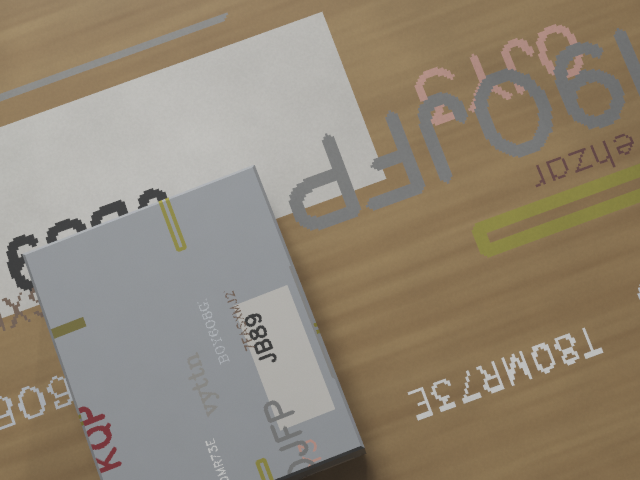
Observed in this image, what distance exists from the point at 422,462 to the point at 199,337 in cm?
7.3

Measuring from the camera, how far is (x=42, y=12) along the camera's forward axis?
43.5cm

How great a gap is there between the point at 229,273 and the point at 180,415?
40 millimetres

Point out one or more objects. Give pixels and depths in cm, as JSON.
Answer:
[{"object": "box", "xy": [193, 342], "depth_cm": 38.3}]

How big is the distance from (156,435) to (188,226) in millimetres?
57

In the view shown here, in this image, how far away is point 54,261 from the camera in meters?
0.389

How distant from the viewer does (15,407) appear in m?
0.411

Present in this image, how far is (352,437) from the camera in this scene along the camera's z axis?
1.234 feet

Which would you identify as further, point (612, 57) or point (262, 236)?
point (612, 57)

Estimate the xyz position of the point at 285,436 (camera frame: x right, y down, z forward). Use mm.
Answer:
(-9, 51, 377)

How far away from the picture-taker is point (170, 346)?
1.257ft

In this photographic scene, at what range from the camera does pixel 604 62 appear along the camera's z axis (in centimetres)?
42.3

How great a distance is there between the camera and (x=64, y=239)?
0.391m

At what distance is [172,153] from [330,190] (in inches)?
1.89

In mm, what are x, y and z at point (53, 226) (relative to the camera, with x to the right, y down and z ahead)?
(-78, -4, 421)

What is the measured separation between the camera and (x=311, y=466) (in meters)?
0.375

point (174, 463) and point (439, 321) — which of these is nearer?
point (174, 463)
